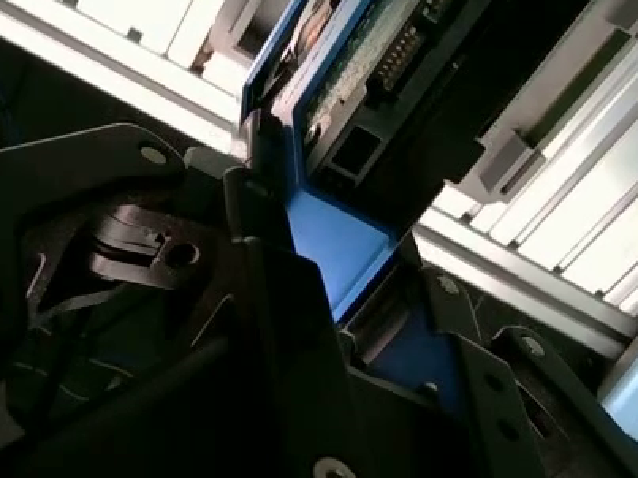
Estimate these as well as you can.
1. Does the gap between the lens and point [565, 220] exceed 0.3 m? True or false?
True
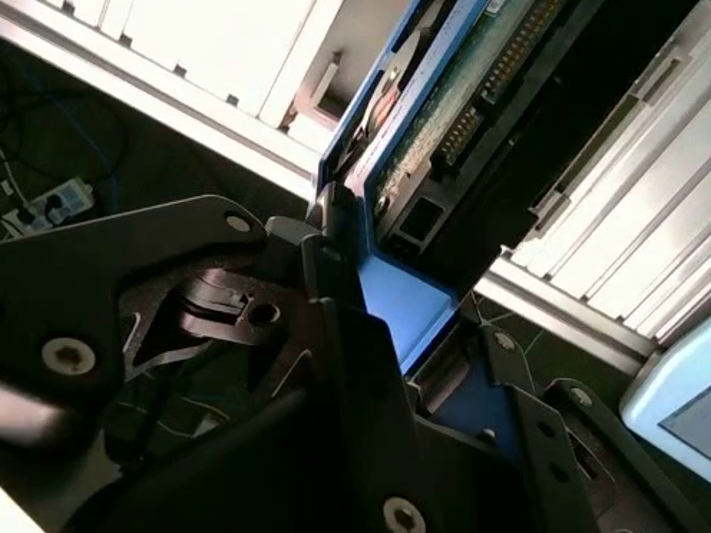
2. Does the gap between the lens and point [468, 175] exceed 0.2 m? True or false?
False
